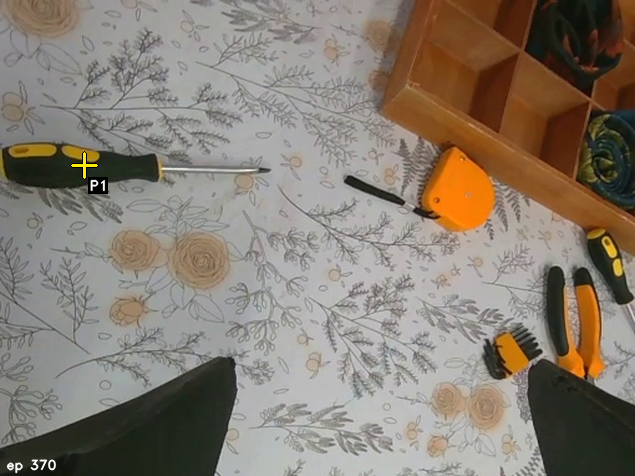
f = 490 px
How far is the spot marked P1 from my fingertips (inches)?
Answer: ~10 inches
